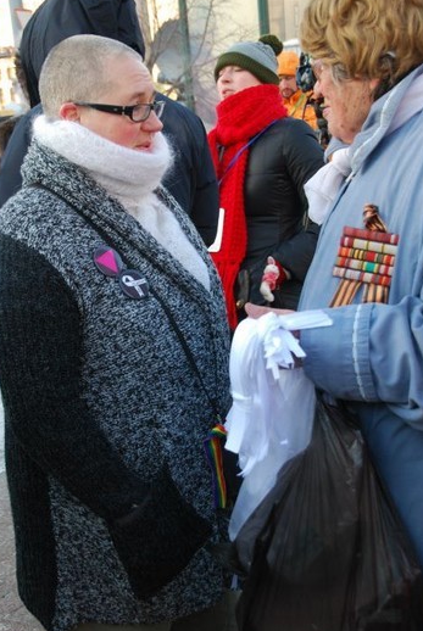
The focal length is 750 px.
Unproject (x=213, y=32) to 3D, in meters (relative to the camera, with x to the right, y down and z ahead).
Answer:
(0.04, -4.32, 11.39)

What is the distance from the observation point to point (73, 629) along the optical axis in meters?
1.76

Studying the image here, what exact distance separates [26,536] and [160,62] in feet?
83.5

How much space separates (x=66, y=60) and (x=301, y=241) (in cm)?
192

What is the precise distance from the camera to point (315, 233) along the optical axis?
344 centimetres

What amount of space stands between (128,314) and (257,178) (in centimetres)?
203

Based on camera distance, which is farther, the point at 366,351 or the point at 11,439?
the point at 11,439

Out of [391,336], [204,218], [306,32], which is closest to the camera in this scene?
[391,336]

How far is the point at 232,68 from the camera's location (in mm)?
3701

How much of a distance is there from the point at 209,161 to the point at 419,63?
1.49 meters

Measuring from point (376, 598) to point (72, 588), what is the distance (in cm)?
74

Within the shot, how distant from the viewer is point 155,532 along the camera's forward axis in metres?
1.57

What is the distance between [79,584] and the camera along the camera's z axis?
173 cm

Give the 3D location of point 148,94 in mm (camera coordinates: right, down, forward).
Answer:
(-146, -509, 1721)

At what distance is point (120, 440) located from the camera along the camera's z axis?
1.63 meters

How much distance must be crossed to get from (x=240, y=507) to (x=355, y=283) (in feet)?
1.70

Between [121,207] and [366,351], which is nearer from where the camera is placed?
[366,351]

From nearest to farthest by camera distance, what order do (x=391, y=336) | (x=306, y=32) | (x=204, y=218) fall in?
(x=391, y=336) < (x=306, y=32) < (x=204, y=218)

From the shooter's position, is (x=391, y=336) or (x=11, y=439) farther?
(x=11, y=439)

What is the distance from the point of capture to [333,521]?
1.34 meters

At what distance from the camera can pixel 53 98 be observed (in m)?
1.72

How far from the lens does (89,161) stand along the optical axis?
5.37 feet

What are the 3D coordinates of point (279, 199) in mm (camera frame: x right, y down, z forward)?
(320, -546, 3516)
